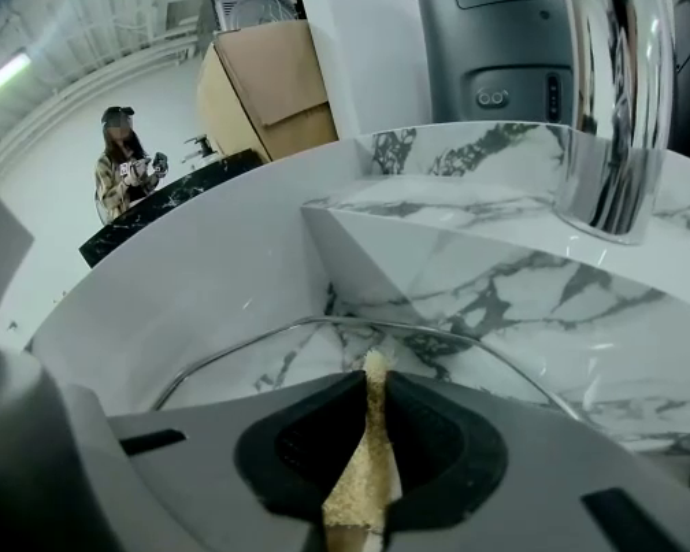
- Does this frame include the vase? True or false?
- False
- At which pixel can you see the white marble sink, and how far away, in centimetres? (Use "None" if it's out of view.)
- (509, 286), 7 cm
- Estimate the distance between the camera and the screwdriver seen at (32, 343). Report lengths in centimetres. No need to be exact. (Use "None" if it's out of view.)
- None
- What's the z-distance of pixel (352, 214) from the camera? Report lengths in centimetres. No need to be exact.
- The depth of pixel (352, 214) is 13 cm.
